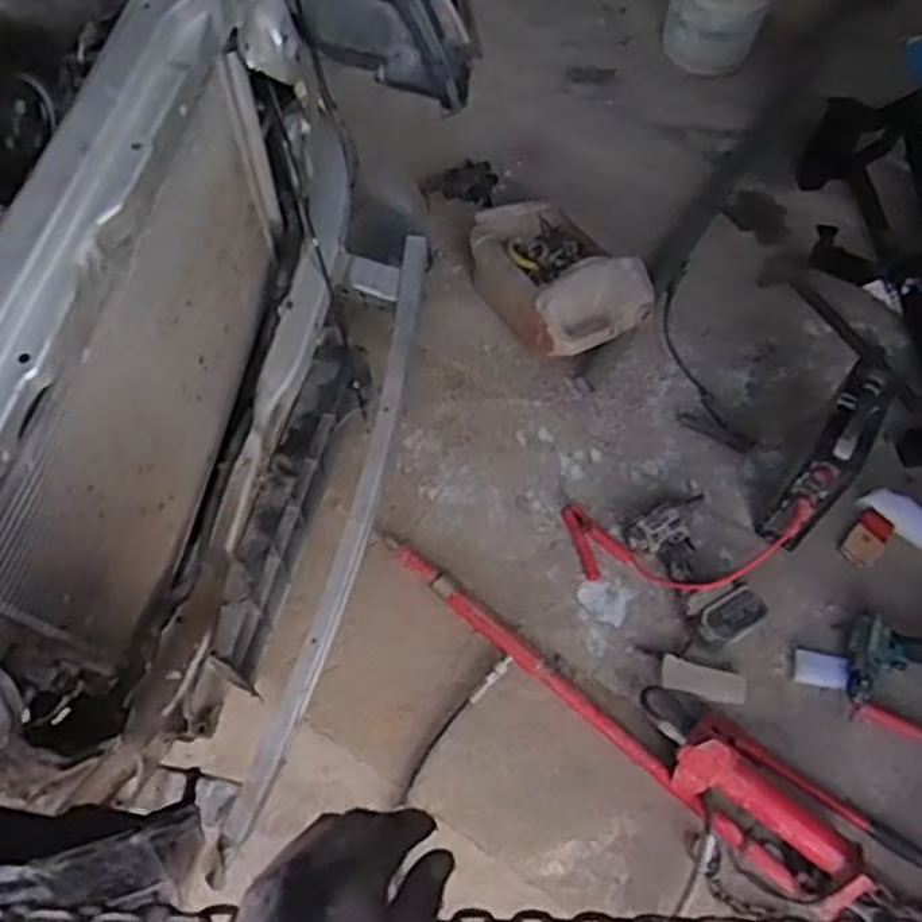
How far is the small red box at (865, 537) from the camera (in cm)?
154.0
